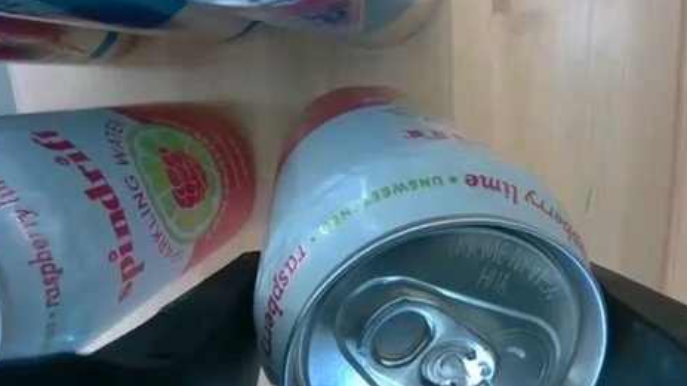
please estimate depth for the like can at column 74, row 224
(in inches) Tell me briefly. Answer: Estimated at 4.2 inches.
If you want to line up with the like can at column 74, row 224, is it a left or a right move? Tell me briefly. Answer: Hmm, left.
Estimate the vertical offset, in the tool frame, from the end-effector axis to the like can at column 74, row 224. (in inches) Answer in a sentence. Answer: Moving 0.5 inches up aligns it.
